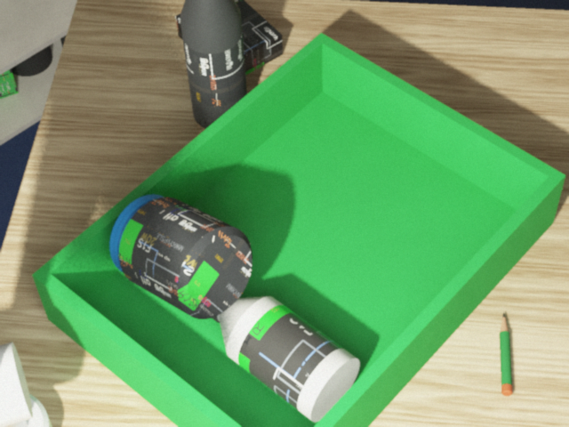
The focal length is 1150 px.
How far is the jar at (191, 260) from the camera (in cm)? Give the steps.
True span ≈ 12.8 cm
Endpoints: (116, 223), (245, 288)
Span in the image = √((245 − 116)² + (288 − 223)²) = 144 px
Distance from the camera = focal length × true span / span in the image = 1150 × 12.8 / 144 = 102.2 cm
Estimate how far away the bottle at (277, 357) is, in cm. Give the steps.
True span ≈ 6.3 cm
Endpoints: (260, 380), (304, 321)
Span in the image = √((304 − 260)² + (380 − 321)²) = 74 px
Distance from the camera = focal length × true span / span in the image = 1150 × 6.3 / 74 = 97.9 cm
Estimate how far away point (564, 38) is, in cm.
129.7
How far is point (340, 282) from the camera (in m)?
1.103
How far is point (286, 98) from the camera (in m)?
1.200
